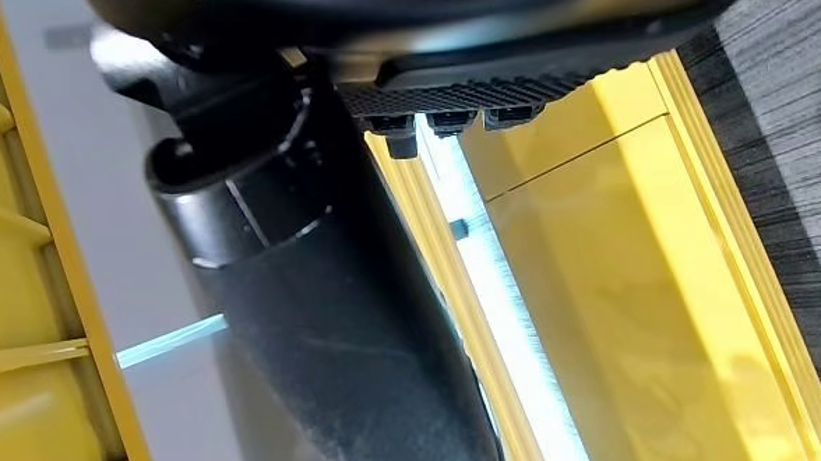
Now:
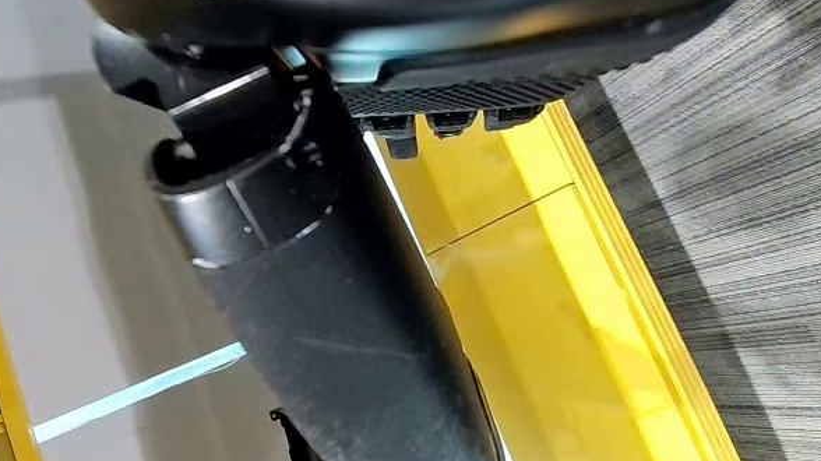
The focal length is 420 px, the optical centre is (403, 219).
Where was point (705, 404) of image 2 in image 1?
[806, 369]
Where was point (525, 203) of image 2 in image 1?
[606, 139]
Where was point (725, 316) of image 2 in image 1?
out of view
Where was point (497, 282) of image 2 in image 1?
[565, 230]
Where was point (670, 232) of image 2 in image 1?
[773, 175]
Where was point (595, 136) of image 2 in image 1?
[694, 61]
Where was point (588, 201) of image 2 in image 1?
[684, 135]
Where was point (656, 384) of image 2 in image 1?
[749, 340]
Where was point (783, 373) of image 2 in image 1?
out of view
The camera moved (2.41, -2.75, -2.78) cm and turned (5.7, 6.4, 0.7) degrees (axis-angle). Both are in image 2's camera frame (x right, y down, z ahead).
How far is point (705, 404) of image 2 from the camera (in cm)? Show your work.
In image 1: (806, 369)
Lens distortion: small
Corrected for the turn = (806, 369) rotated by (-5.7, -6.4, -0.7) degrees = (739, 397)
Shift in x = 739 − 705 = 34 px
Pixels from centre = 739 − 403 = 336 px
Depth = (focal length × move right − pixels from centre × move ahead) ÷ shift = (420 × 2.41 − 336 × (-2.78)) ÷ 34 = (1012.2 − (-934.08)) ÷ 34 = 1946.28 ÷ 34 = 57.2 cm
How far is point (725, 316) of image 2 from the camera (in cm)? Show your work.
In image 1: out of view, so can't triangulate
Estimated depth ≈ 64.5 cm
